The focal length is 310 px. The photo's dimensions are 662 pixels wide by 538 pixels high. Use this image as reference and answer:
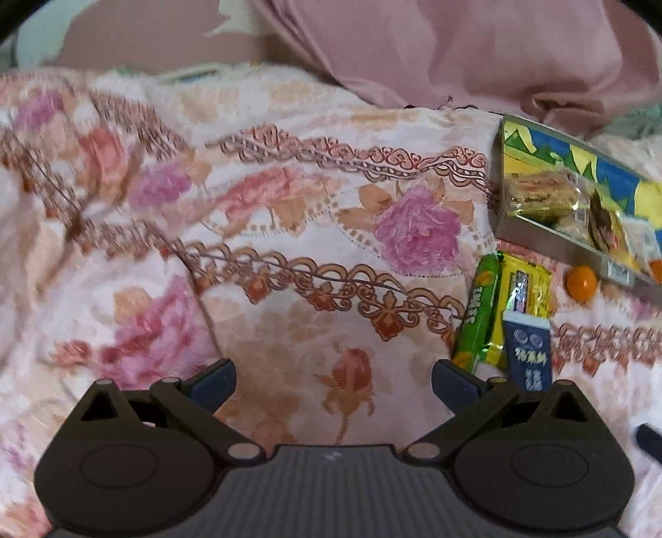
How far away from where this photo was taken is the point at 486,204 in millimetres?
261

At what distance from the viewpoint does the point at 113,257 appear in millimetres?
252

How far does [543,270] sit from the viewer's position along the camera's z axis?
0.231 m

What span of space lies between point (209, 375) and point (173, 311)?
0.394 feet

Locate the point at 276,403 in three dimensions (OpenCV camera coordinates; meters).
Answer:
(-0.034, 0.069, 0.170)

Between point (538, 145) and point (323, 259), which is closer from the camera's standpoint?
point (323, 259)

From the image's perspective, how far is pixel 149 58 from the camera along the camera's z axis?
520 mm

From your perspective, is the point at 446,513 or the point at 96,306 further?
the point at 96,306

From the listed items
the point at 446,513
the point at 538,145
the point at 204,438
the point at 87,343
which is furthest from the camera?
the point at 538,145

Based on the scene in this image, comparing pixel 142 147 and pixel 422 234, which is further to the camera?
pixel 142 147

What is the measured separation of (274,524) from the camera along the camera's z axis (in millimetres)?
39

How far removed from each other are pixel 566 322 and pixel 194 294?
1.004 feet

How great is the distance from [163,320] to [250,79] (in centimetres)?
45.5

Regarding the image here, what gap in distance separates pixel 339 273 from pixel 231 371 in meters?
0.124

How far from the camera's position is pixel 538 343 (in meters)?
0.185

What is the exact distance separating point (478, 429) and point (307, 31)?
0.562 meters

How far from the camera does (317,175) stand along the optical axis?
0.951 feet

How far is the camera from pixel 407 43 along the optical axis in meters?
0.452

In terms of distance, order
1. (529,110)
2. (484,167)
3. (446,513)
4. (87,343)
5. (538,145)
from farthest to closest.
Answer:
(529,110), (538,145), (484,167), (87,343), (446,513)

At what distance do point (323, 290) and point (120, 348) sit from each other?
0.163 m

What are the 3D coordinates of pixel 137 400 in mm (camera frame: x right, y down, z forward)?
(-61, 35, 76)

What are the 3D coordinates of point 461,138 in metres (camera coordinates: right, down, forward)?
(0.149, -0.176, 0.310)

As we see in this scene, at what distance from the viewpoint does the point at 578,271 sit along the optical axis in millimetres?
217
